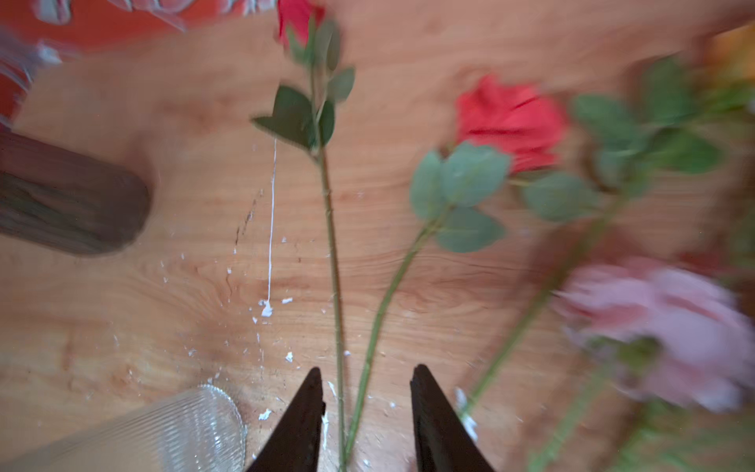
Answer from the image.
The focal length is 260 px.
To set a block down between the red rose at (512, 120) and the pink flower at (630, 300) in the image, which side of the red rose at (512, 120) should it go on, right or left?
Right
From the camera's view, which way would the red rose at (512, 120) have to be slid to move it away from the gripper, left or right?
Right
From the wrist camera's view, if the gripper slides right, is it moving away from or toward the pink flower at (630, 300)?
Toward
